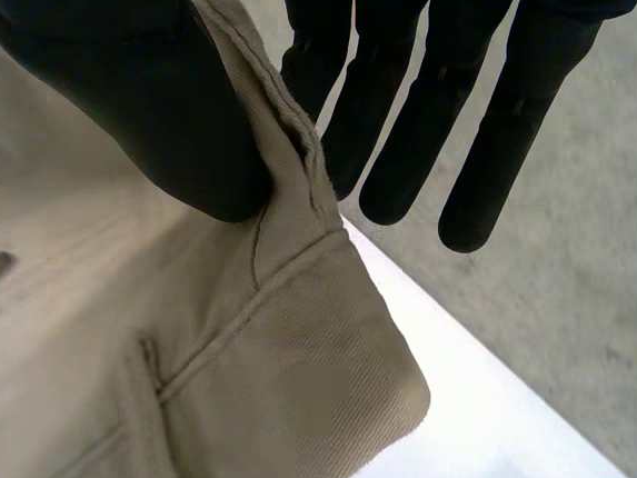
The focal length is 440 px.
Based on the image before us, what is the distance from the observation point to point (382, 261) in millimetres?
636

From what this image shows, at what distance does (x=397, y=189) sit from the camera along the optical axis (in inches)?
5.12

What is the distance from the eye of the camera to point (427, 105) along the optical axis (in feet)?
0.42

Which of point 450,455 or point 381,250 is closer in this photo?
point 450,455

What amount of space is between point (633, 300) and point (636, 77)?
0.25 m

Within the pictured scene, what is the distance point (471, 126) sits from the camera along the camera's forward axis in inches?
22.41

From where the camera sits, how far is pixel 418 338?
55.7cm

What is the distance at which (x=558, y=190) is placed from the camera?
0.52 meters

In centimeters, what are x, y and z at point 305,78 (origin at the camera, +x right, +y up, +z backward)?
(-0.4, 4.8, -13.1)

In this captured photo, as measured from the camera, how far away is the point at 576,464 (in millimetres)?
508

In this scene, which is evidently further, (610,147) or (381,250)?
(381,250)

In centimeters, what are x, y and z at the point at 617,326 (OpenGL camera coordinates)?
(35.2, -10.3, -50.4)

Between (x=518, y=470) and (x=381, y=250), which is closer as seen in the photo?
(x=518, y=470)

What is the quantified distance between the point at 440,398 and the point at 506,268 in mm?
190

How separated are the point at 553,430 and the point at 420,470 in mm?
211

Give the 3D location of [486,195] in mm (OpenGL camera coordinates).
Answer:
(46, 12, -118)

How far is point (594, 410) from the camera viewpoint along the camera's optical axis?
1.742 feet

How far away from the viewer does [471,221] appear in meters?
0.12

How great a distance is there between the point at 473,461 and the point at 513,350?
0.17 metres

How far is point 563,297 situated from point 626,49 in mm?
289

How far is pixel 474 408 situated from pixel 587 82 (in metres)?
0.40
